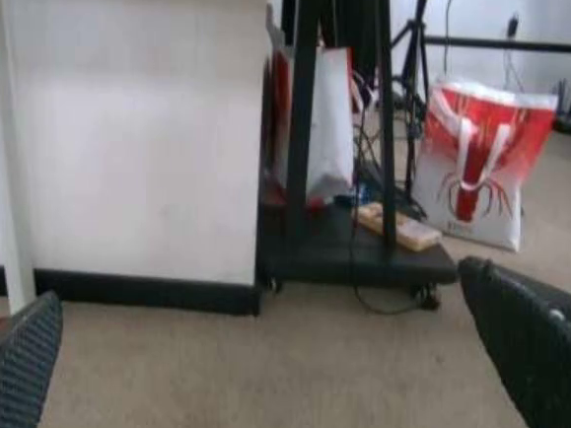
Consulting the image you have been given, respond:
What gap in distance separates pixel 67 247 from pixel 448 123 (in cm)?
98.4

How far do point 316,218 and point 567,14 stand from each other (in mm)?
2493

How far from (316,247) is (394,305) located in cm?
18.8

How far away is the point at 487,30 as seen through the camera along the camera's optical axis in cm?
296.0

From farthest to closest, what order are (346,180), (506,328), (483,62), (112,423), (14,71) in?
1. (483,62)
2. (346,180)
3. (14,71)
4. (112,423)
5. (506,328)

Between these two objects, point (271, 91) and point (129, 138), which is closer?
point (129, 138)

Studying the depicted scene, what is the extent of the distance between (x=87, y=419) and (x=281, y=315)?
16.23 inches

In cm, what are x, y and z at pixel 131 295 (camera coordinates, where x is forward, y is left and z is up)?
(90.5, 29.9, -12.0)

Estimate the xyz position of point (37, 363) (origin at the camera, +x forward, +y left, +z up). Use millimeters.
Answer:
(95, 53, -24)

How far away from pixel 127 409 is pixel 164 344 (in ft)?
0.483

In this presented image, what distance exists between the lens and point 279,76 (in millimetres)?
1118

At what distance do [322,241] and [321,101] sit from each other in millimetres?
228

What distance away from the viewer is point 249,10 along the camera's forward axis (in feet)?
2.627

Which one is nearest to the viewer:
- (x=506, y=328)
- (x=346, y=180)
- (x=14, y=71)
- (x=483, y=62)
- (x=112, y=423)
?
(x=506, y=328)

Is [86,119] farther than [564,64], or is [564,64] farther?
[564,64]

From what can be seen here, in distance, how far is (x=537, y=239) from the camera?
4.779 ft

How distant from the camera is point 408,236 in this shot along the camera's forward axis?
3.504 feet

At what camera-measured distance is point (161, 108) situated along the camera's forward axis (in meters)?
0.827

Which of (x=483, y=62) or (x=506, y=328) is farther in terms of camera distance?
(x=483, y=62)

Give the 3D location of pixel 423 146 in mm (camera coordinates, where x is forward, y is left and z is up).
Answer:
(1387, -376, 136)

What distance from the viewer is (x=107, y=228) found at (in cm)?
87.3

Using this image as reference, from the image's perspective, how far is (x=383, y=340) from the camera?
919mm

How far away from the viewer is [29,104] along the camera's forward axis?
2.638ft
